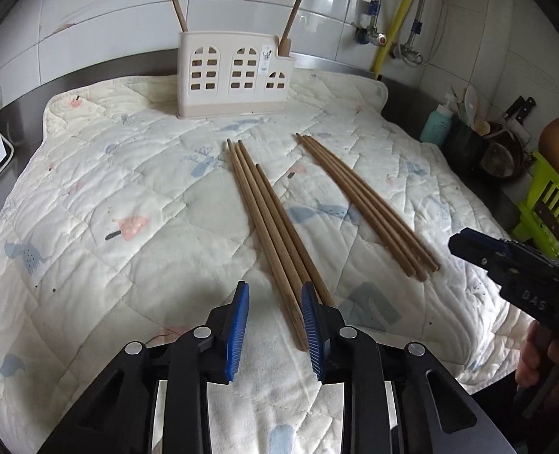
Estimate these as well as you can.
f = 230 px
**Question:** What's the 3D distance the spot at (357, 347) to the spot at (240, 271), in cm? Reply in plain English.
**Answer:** Straight-line distance, the spot at (357, 347) to the spot at (240, 271): 10 cm.

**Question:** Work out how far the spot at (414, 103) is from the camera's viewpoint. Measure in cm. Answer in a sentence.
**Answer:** The depth of the spot at (414, 103) is 55 cm.

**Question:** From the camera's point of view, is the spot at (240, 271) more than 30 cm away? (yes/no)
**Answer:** No

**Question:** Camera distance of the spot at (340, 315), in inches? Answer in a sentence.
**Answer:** The range from the camera to the spot at (340, 315) is 4 in.

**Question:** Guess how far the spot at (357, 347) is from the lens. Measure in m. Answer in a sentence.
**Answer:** The z-distance from the camera to the spot at (357, 347) is 0.07 m.

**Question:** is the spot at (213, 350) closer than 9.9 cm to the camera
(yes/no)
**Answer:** Yes

